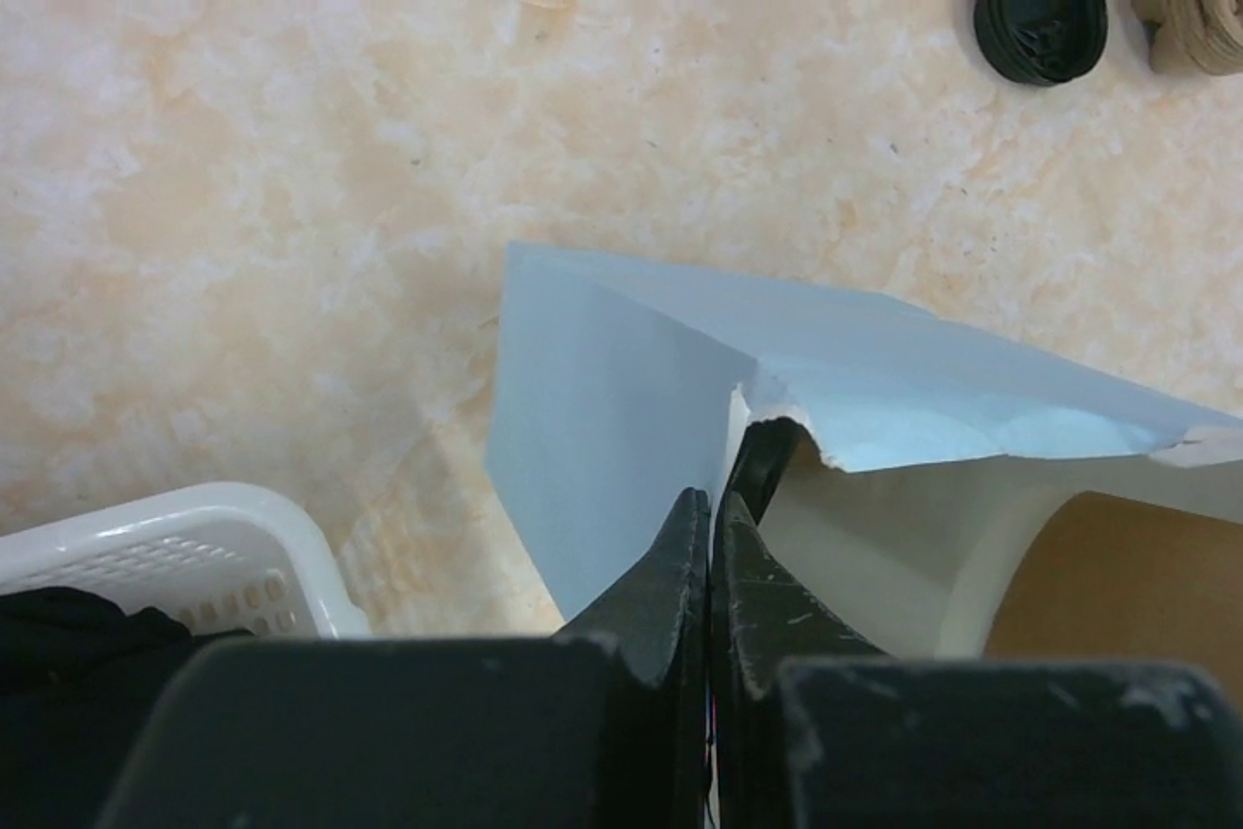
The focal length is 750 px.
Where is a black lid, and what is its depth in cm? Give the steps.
Pixel: (1041, 35)
Edges: (979, 43), (1104, 43)
Apparent size = 1104 − 979 = 125 px
Real size ≈ 8.6 cm
Distance from the camera = focal length × real size / apparent size = 750 × 8.6 / 125 = 51.6 cm
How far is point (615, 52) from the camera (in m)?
0.426
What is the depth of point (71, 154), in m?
0.349
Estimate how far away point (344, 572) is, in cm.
37.2
